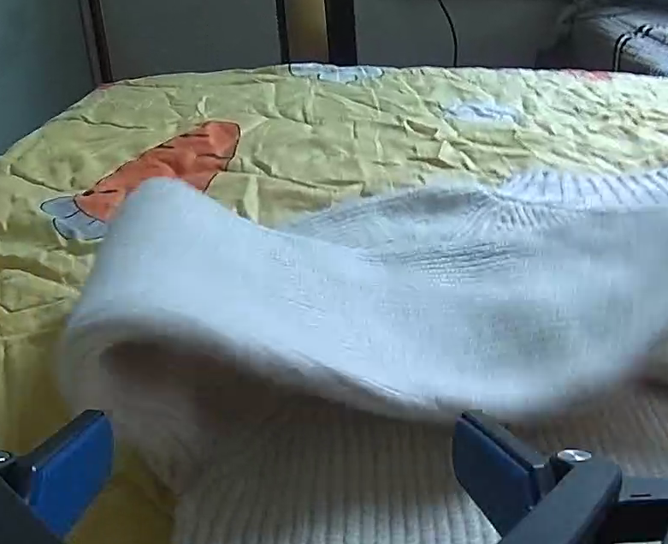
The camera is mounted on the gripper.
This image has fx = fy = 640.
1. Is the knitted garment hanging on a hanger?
No, it is lying on a patterned yellow cloth.
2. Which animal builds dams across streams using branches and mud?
Beavers build dams across streams using branches and mud.
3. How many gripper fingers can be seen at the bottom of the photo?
There are two gripper fingers.
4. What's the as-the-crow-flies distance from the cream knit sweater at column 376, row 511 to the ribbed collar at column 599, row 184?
about 29 cm
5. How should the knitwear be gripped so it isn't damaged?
Gently, without stretching or snagging the knit.
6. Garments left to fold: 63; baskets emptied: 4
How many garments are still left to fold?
63 garments
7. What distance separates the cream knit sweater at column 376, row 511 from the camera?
about 19 cm
